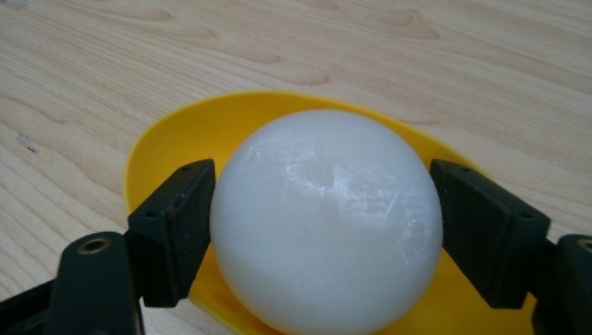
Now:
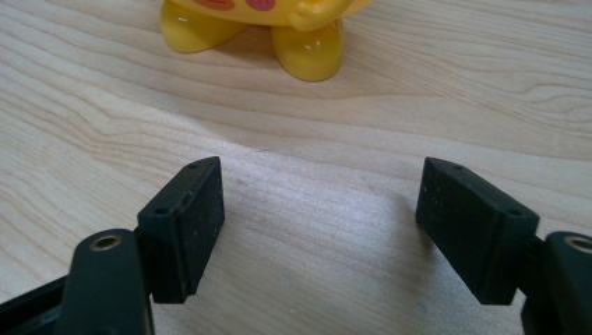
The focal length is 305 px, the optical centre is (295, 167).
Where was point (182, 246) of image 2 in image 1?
on the gripper
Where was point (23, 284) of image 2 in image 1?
out of view
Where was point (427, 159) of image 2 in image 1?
on the gripper
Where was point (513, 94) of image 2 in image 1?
out of view
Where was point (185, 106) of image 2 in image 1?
out of view
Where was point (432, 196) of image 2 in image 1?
on the gripper
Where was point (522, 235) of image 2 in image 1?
on the gripper
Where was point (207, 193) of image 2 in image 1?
on the gripper
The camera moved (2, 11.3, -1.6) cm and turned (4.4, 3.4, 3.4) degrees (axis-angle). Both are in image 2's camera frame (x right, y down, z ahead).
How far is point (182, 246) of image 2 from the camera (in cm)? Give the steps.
In image 1: it moves with the camera, so can't triangulate
Depth by eye: about 6.5 cm
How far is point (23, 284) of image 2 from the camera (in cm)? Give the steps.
In image 1: out of view, so can't triangulate
Depth by eye: about 9.5 cm
